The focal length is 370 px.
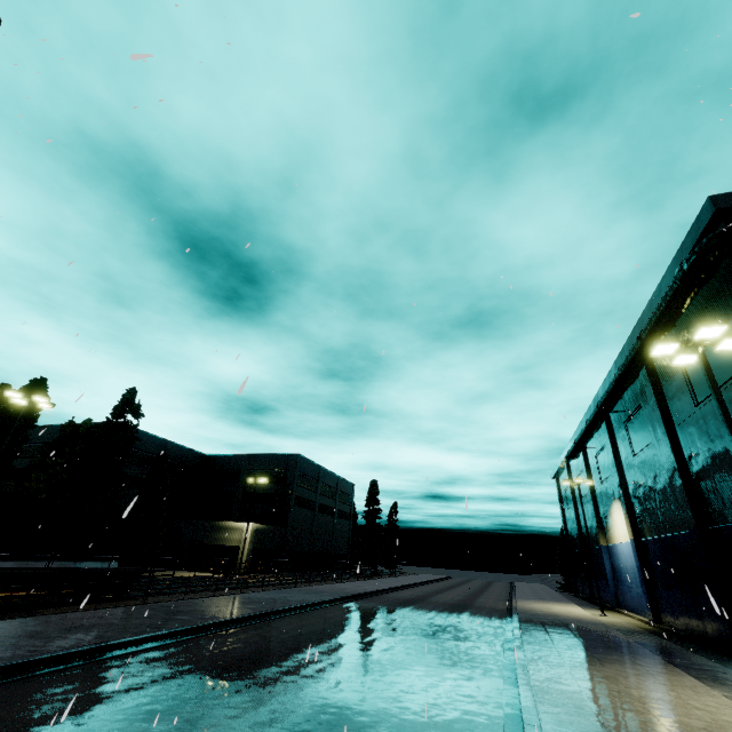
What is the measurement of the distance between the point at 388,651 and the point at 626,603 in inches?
1124

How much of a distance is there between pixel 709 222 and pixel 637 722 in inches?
645

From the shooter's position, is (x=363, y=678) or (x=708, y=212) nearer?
(x=363, y=678)

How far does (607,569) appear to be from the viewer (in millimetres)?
33594

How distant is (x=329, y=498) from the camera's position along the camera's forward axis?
62.4 meters

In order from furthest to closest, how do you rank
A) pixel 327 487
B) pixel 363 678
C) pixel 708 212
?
1. pixel 327 487
2. pixel 708 212
3. pixel 363 678

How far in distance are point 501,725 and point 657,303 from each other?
19.4 metres

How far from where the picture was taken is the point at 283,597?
23812 mm

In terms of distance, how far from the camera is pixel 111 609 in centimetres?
1608

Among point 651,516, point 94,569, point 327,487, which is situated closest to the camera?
point 94,569

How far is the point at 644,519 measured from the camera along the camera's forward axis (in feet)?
82.7

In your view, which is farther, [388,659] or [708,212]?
[708,212]

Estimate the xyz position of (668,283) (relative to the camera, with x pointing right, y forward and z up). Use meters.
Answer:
(14.34, 17.34, 3.93)

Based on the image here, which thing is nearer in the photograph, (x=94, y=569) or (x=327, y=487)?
(x=94, y=569)

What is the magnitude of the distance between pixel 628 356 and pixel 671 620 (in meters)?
16.6

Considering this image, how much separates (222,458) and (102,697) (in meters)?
51.9

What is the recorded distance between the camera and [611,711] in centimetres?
838

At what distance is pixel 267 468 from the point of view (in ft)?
175

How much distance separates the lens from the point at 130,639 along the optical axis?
1145 cm

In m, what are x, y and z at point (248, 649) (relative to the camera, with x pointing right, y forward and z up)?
(-3.98, 12.44, -9.62)

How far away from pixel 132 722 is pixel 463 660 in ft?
34.7

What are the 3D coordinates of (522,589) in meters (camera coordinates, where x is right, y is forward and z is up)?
(20.63, 48.38, -29.55)

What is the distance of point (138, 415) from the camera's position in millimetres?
31797
